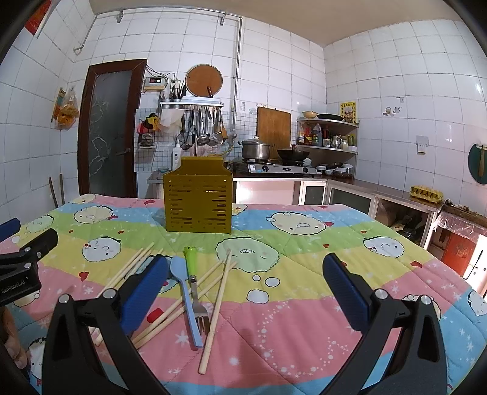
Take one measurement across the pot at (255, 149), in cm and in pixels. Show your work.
Physical size: about 24.1 cm
Opposite edges: (241, 149), (270, 149)
Apparent size = 270 - 241 = 29 px
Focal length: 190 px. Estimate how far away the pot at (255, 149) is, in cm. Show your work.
Depth = focal length * physical size / apparent size = 190 * 24.1 / 29 = 157.9 cm
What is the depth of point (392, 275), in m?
0.225
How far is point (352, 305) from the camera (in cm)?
6.7
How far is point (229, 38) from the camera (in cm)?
149.1
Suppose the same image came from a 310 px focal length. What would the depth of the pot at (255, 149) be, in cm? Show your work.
Depth = focal length * physical size / apparent size = 310 * 24.1 / 29 = 257.6 cm
